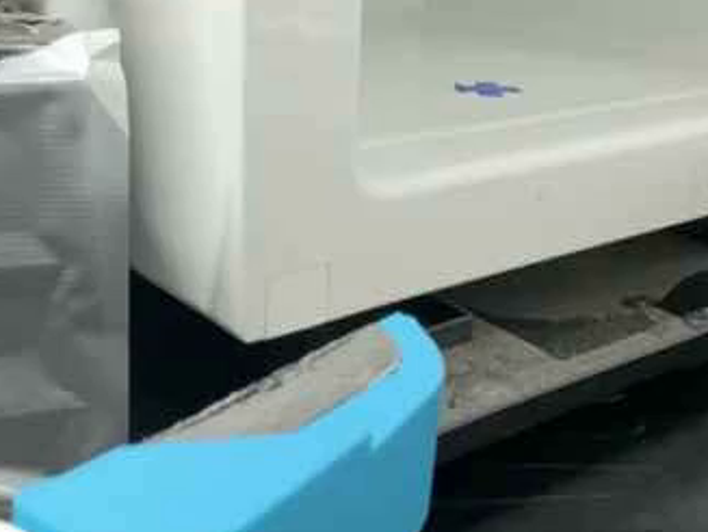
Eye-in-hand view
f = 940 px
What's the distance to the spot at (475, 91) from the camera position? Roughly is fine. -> ~37cm.
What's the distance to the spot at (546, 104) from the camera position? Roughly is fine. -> ~35cm.
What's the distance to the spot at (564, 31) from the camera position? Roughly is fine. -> ~44cm.
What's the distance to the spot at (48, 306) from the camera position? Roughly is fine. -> ~20cm.
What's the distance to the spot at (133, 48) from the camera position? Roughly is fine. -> ~24cm.
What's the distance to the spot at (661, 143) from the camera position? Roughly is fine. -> ~31cm.
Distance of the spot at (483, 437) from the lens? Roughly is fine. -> ~23cm.
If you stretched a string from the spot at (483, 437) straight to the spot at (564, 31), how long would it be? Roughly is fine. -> ~27cm.
